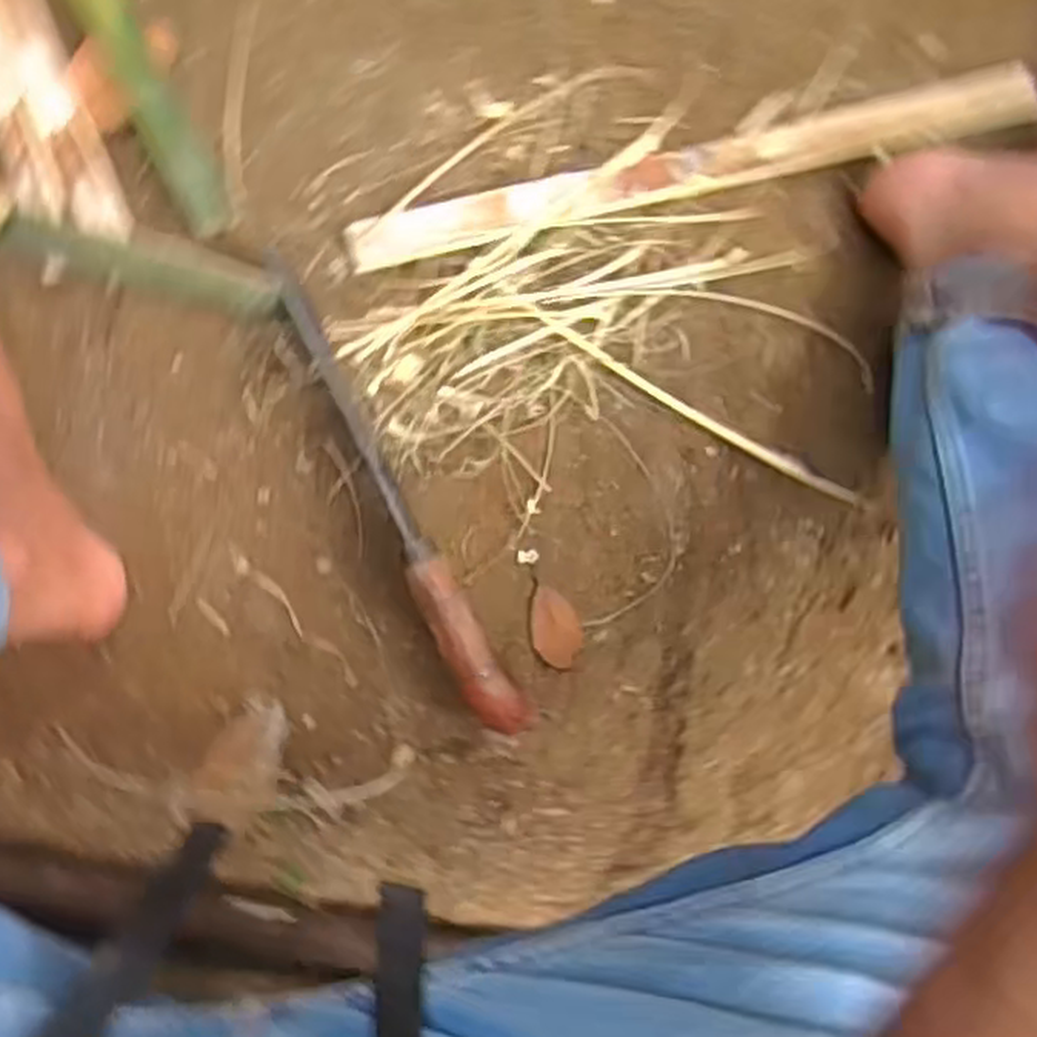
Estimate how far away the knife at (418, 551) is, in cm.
60.7
